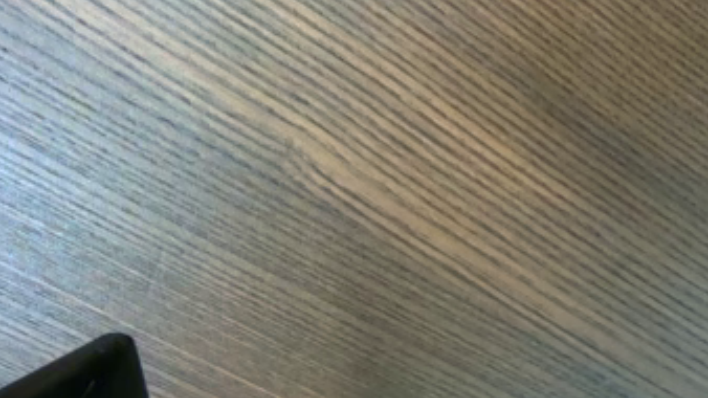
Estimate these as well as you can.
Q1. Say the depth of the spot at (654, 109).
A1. 6.2 in

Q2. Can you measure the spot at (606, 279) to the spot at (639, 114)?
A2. 1.8 in

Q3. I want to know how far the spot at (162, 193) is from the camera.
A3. 7.2 in

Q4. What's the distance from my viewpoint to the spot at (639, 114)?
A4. 6.3 in

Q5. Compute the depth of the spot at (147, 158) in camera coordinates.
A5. 7.1 in

